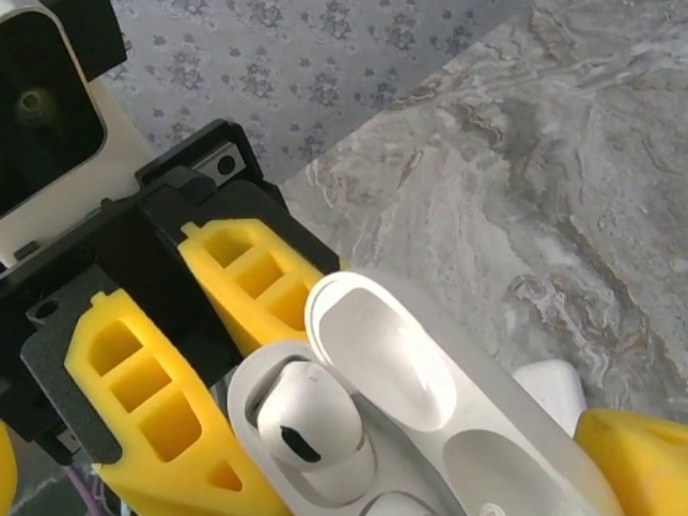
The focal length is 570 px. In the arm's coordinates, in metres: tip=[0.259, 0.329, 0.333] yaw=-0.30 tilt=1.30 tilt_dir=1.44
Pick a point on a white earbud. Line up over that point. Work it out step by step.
White earbud: at (311, 430)
Going straight down, the gripper lands at: (292, 442)
Gap right in the picture: about 0.007 m
Gap up in the picture: about -0.003 m
Picture right, in the arm's axes = (cos(yaw), sin(yaw)) = (cos(-0.30), sin(-0.30)) = (0.955, -0.296)
Picture up, in the arm's axes = (-sin(yaw), cos(yaw)) = (0.296, 0.955)
Move = gap right * picture right + gap up * picture up = 0.007 * (0.955, -0.296) + (-0.003) * (0.296, 0.955) = (0.006, -0.005) m
Goal = tip + move = (0.259, 0.329) + (0.006, -0.005) = (0.265, 0.324) m
Distance to move = sqrt(0.006^2 + (-0.005)^2) = 0.008 m
Lined up before moving (within 0.02 m)? 0.008 < 0.02, so yes
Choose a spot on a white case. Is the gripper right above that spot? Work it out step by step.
White case: at (456, 419)
Going straight down, the gripper lands at: (292, 442)
Gap right in the picture: about 0.027 m
Gap up in the picture: about -0.004 m
Picture right, in the arm's axes = (cos(yaw), sin(yaw)) = (cos(-0.30), sin(-0.30)) = (0.955, -0.296)
Picture up, in the arm's axes = (-sin(yaw), cos(yaw)) = (0.296, 0.955)
Move = gap right * picture right + gap up * picture up = 0.027 * (0.955, -0.296) + (-0.004) * (0.296, 0.955) = (0.025, -0.012) m
Goal = tip + move = (0.259, 0.329) + (0.025, -0.012) = (0.284, 0.317) m
Distance to move = sqrt(0.025^2 + (-0.012)^2) = 0.028 m
Lined up (within 0.02 m)? 0.028 >= 0.02, so no
